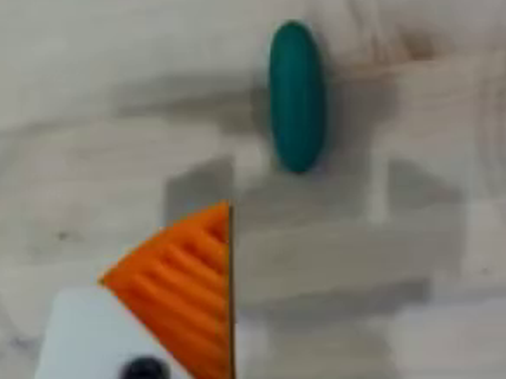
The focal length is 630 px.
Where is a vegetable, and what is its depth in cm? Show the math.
Location: (297, 92)
Edge pixels: (298, 21), (298, 172)
Size in pixels = 172 − 21 = 151 px
Real size ≈ 8.9 cm
Depth = focal length × real size ÷ size in pixels = 630 × 8.9 ÷ 151 = 37.1 cm
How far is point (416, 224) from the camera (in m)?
0.406
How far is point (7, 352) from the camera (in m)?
0.416
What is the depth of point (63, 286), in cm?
41.3
